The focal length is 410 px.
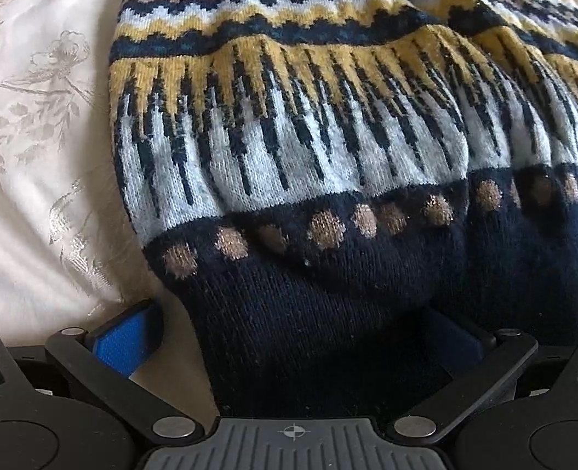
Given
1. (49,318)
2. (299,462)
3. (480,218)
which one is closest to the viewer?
(299,462)

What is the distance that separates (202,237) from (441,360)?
3.15 inches

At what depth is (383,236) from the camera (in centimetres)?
12.6

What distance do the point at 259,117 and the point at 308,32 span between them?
0.07m

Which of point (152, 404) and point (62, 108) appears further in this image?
point (62, 108)

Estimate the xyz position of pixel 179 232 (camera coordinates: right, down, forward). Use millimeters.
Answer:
(-34, -1, 123)

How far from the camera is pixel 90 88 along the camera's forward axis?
0.15 m

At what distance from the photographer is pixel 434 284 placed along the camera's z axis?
125mm

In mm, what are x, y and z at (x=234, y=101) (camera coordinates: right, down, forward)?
(-20, -48, 142)

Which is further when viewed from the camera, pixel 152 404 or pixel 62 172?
pixel 62 172

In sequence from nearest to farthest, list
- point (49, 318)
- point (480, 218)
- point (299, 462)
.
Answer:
point (299, 462)
point (49, 318)
point (480, 218)

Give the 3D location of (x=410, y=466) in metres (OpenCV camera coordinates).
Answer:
(0.018, 0.035, 0.052)

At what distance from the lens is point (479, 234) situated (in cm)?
12.9

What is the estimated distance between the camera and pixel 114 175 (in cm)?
13.4

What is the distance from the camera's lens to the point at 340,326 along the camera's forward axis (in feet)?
0.39

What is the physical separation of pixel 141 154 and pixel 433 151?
10.3 cm

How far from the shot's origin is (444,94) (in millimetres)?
152

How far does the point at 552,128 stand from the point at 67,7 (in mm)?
265

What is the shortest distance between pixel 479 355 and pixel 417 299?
35 millimetres

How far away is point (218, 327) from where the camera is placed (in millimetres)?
115

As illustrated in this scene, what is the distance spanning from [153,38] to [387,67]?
0.11 m

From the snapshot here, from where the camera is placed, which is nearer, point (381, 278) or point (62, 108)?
point (381, 278)

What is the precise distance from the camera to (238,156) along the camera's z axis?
132 mm
